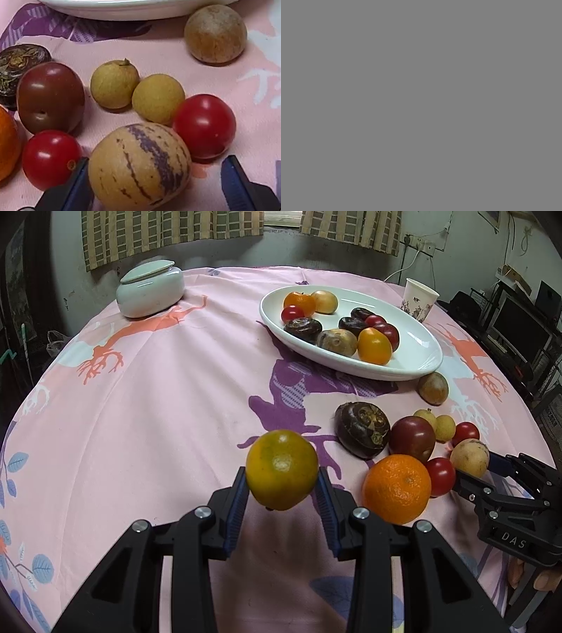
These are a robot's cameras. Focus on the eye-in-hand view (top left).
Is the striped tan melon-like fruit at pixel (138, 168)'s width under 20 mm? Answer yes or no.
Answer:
no
